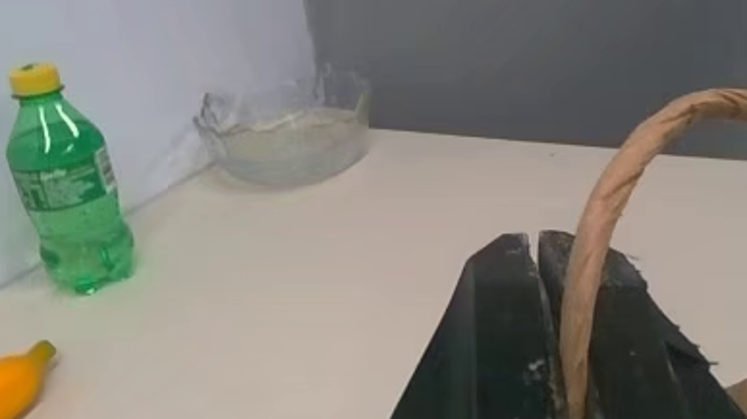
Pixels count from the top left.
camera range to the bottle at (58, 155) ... 49.8 centimetres.
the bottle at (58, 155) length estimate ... 16.3 centimetres.
